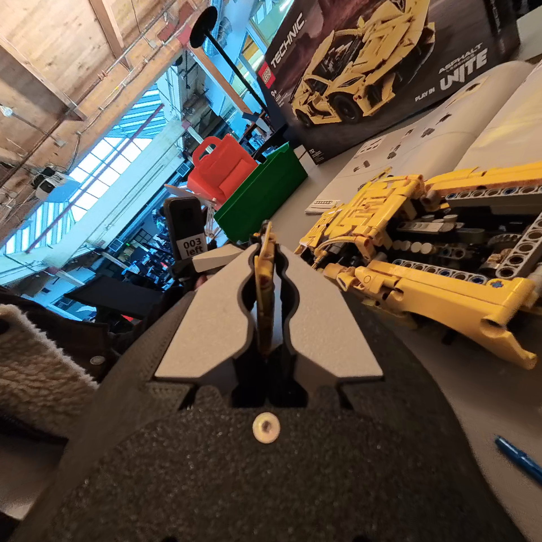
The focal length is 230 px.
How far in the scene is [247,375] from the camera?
0.078 metres

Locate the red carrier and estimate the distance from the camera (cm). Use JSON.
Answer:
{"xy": [220, 167], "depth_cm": 108.6}

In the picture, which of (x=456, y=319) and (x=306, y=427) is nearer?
(x=306, y=427)

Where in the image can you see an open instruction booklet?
(396,152)

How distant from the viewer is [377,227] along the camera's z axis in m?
0.165

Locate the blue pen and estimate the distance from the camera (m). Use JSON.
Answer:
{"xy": [519, 460], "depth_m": 0.097}

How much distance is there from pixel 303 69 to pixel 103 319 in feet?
8.196

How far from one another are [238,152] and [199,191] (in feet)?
0.912

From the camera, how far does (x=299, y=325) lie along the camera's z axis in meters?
0.079

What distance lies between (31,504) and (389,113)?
0.674 meters

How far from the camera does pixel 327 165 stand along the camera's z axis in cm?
57.0

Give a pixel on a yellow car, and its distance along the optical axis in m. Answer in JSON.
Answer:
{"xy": [381, 73], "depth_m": 0.378}

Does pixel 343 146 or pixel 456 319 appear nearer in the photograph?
pixel 456 319

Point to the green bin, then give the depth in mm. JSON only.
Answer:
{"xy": [261, 193], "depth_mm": 607}

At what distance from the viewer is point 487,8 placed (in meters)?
0.268

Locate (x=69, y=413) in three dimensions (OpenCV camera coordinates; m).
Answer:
(-0.201, 0.142, 0.227)

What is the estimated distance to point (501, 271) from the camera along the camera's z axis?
11.2 cm

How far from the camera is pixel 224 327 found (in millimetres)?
79

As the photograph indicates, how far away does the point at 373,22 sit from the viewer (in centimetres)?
33.7

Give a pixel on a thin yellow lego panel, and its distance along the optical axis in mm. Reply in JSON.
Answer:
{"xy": [264, 281], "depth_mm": 104}

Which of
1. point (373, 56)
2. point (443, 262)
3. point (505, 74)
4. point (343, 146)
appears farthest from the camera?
point (343, 146)

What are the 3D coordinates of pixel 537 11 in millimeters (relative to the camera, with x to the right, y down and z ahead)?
(383, -373, 326)

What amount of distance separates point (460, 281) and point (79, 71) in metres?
5.502
